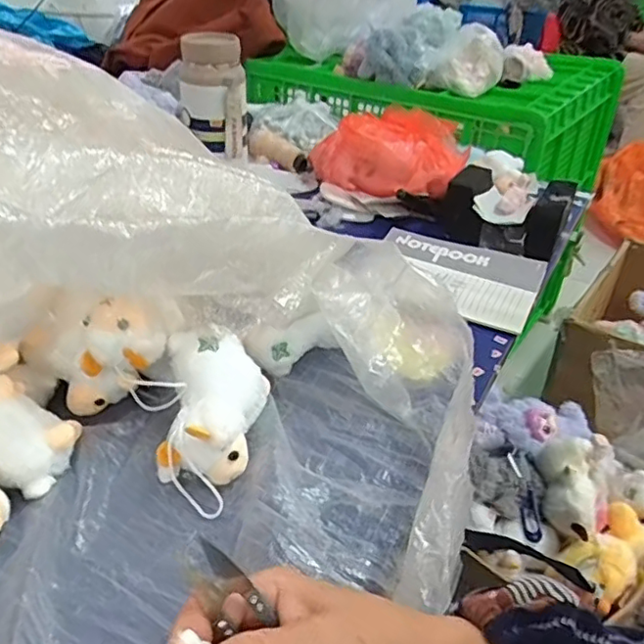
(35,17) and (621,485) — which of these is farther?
(35,17)

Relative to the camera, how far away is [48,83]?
490 mm

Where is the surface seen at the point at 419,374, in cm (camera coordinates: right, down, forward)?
(8.2, 4.4, 50.2)

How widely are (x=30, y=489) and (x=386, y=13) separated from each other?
108.1cm

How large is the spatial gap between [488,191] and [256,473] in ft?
1.854

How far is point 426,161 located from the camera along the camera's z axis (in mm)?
845

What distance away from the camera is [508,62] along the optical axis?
3.665 feet

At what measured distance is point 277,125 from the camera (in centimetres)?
103.7

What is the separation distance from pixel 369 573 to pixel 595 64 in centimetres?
126.2

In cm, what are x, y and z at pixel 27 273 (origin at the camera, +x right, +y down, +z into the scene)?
(-16.1, -2.7, 32.5)

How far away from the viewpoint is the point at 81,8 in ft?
8.099

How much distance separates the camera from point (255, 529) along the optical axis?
0.382 metres

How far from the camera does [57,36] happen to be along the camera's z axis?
2.070 m

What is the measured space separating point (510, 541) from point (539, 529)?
49mm

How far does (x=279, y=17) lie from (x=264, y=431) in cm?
112.6

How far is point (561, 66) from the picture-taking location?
1230 mm

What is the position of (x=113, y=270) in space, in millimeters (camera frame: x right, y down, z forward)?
(-126, -31, 357)

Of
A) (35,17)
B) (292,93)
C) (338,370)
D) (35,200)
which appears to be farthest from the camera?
(35,17)

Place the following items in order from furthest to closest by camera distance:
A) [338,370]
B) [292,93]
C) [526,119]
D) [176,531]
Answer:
[292,93] → [526,119] → [338,370] → [176,531]

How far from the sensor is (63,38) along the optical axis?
6.855 ft

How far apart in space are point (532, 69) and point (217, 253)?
3.225 feet

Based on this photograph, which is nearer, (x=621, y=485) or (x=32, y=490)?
(x=32, y=490)
